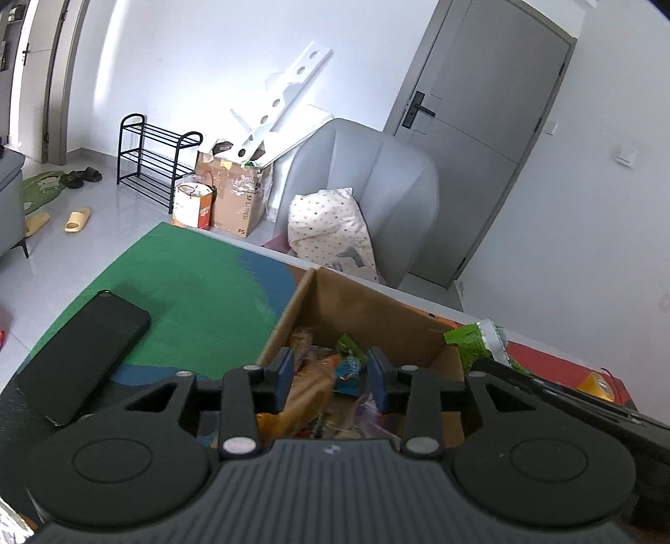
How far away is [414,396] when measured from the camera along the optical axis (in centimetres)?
8.4

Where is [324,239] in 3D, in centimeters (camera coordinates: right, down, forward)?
(-1.9, -12.3, 92.5)

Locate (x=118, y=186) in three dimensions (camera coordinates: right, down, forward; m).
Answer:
(-1.551, -0.683, 1.816)

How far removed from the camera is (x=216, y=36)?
1399 mm

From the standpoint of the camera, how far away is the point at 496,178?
5.624 feet

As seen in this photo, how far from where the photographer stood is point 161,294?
331mm

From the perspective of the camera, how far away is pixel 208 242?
43.7 centimetres

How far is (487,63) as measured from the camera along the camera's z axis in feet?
4.381

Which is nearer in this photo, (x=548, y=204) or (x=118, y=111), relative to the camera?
(x=548, y=204)

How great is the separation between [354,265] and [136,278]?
65.2 cm

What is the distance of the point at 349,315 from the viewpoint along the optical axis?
0.999 feet

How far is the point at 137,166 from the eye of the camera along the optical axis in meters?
1.932

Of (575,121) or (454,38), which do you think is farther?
(454,38)

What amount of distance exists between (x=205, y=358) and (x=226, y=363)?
0.022 metres

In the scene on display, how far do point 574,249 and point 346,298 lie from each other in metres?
1.298

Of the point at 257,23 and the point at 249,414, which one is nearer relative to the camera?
the point at 249,414

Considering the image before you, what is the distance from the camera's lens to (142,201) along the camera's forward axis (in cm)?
177.3

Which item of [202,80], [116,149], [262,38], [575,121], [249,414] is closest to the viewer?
[249,414]

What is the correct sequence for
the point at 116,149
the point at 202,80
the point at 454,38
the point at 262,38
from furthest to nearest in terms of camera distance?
the point at 116,149
the point at 202,80
the point at 262,38
the point at 454,38

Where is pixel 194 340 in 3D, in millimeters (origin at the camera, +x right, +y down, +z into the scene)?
(-143, 63, 301)

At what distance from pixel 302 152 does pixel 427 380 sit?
909mm

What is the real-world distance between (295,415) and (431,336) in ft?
0.530

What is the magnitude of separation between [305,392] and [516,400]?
16.2 cm
